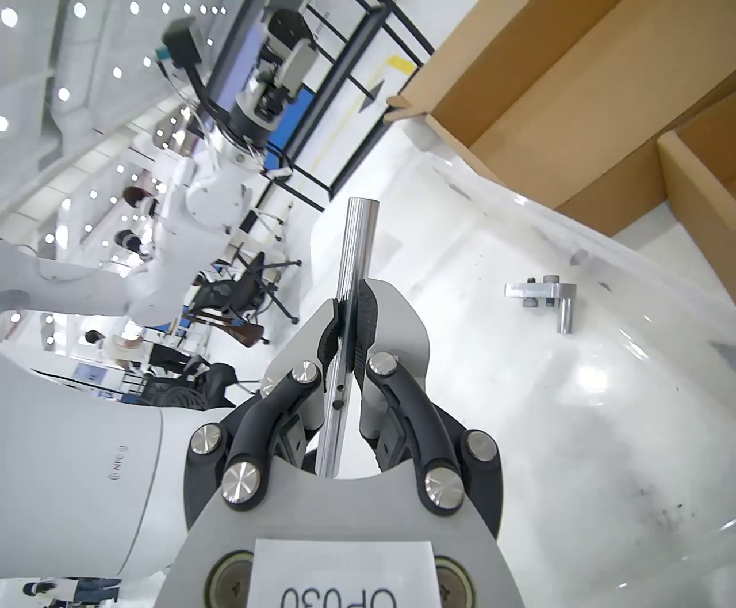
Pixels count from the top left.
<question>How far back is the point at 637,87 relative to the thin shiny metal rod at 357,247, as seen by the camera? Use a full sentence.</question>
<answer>The difference in camera distance, the point at 637,87 minus the thin shiny metal rod at 357,247, is 7.6 cm.</answer>
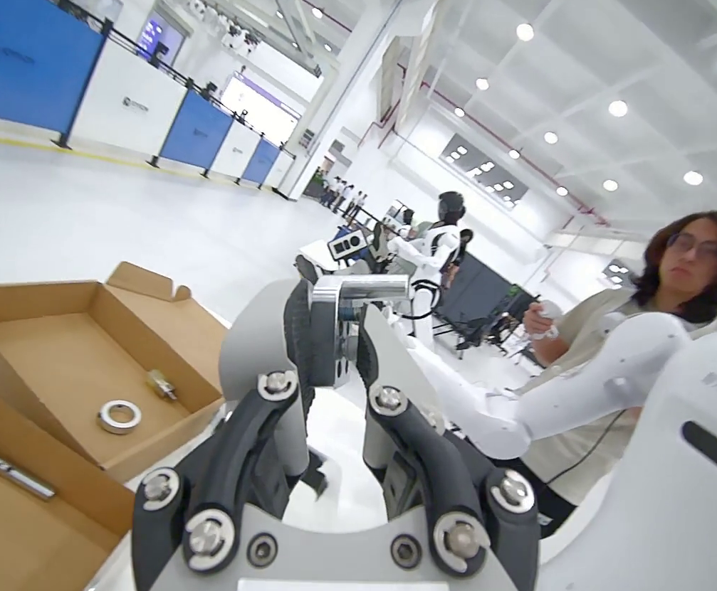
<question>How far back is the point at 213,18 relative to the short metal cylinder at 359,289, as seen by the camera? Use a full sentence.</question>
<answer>The difference in camera distance, the point at 213,18 minus the short metal cylinder at 359,289, is 557.1 cm.</answer>
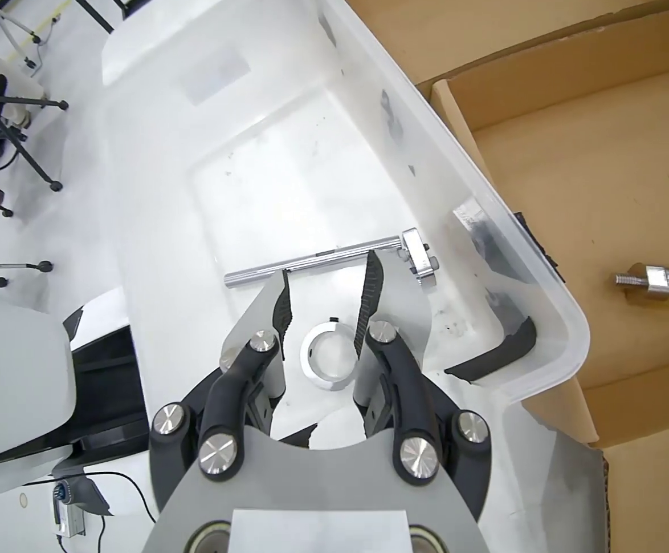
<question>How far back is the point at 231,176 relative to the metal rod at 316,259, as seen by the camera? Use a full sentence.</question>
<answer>The difference in camera distance, the point at 231,176 minus the metal rod at 316,259, is 4.0 cm.</answer>
